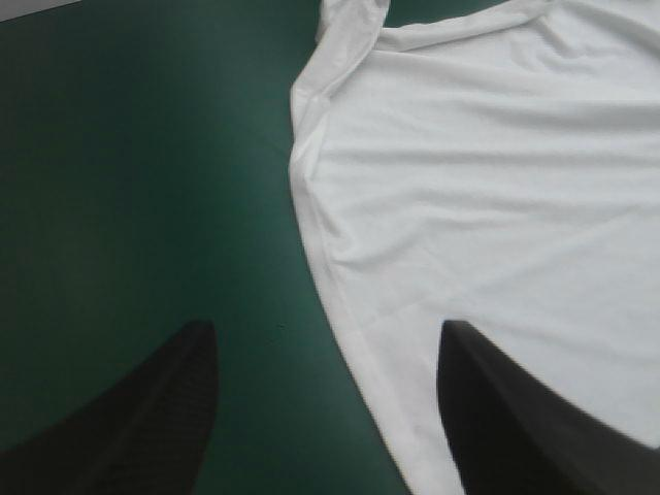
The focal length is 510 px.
nearer the camera? the spot at (451, 466) or the spot at (583, 52)
The spot at (451, 466)

Identify whichever of the spot at (476, 138) and the spot at (630, 417) lies farther from the camera.
The spot at (476, 138)

How much distance separates the camera from the spot at (78, 262)?
Roughly 17.3 inches

How far are the spot at (630, 417) and the spot at (103, 370) from each other?
Roughly 15.3 inches

